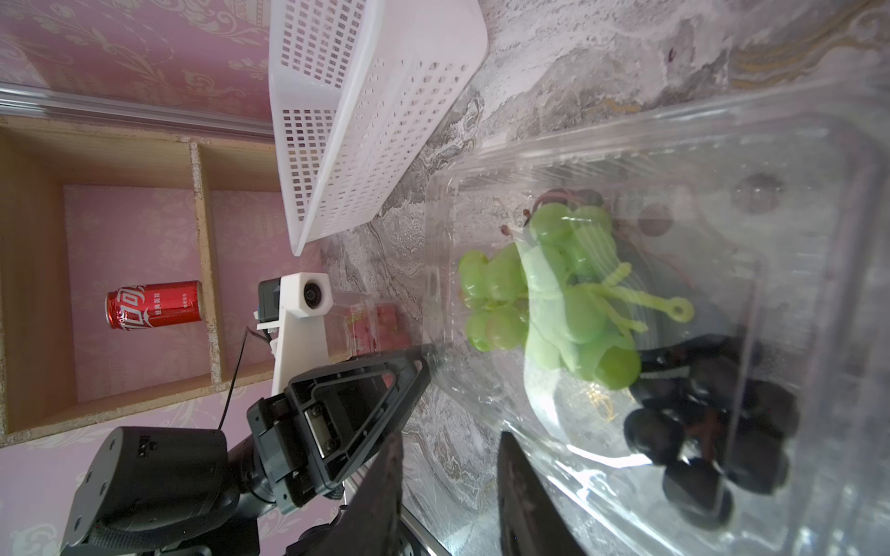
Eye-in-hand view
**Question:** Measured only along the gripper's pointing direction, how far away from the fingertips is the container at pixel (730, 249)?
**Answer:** 5.7 centimetres.

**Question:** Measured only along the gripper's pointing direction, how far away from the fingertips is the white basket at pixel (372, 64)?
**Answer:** 13.4 centimetres.

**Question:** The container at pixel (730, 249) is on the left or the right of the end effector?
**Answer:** The answer is right.

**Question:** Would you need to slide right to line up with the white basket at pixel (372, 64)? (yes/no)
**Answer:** no

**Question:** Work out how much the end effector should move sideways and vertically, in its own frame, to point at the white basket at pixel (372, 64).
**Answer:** Move 4.1 centimetres left and 10.6 centimetres up.

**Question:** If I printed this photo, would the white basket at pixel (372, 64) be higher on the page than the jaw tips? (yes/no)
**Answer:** Yes.

